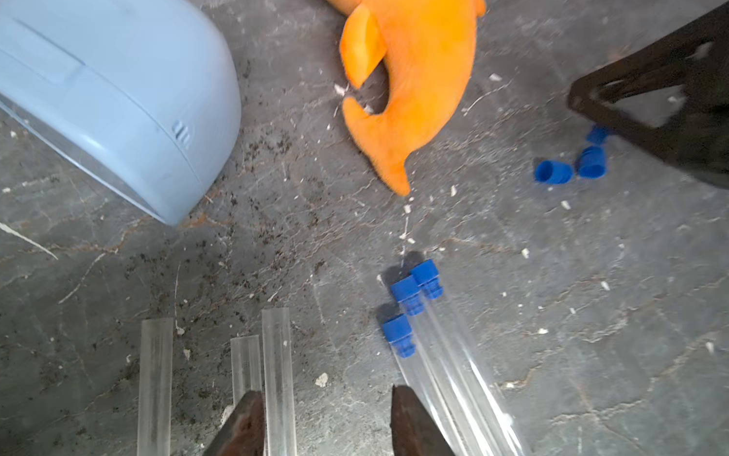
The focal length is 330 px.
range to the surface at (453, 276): 221 millimetres
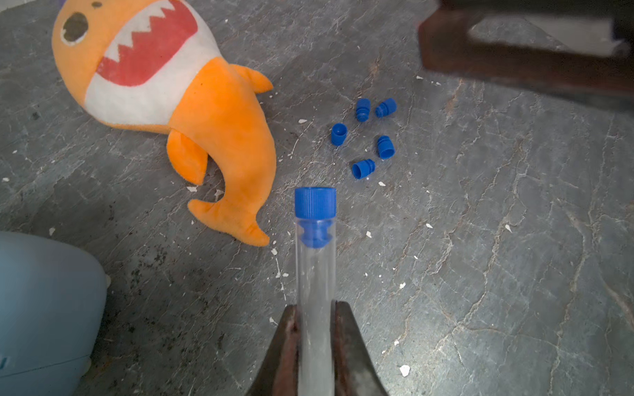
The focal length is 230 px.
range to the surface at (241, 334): 183 millimetres
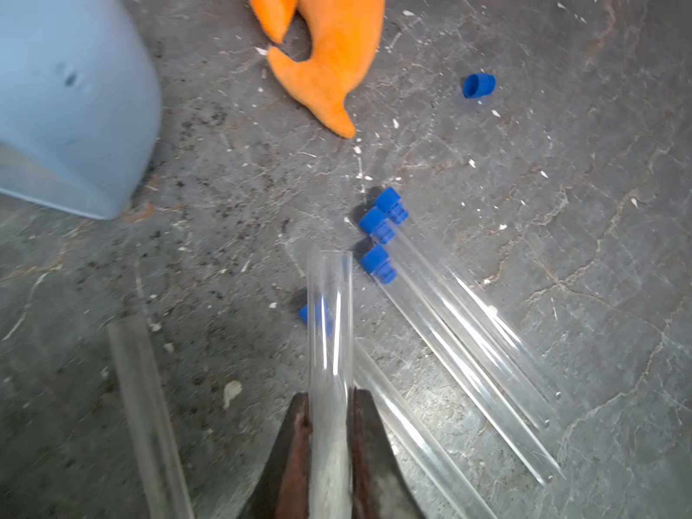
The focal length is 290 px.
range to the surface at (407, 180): 199 millimetres
